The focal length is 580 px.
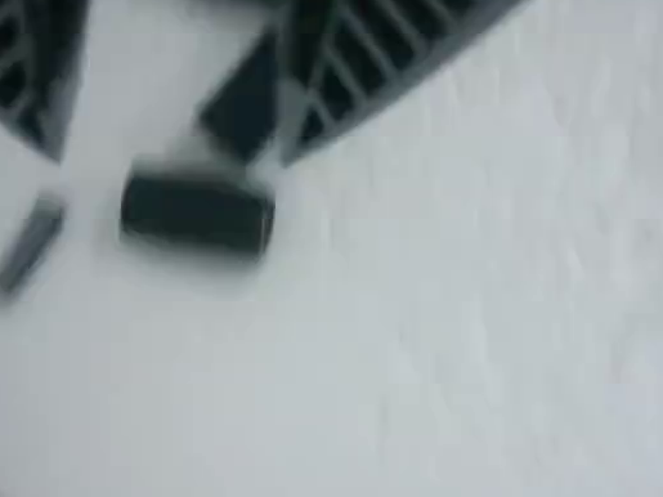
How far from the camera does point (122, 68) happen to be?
285 millimetres

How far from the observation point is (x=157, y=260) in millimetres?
281

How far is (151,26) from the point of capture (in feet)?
0.94

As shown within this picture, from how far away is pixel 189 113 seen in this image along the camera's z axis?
0.28 meters

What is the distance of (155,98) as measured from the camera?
0.931ft

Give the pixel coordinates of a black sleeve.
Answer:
(196, 215)

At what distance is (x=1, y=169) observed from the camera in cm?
28.3

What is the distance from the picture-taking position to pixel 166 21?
28.6 centimetres
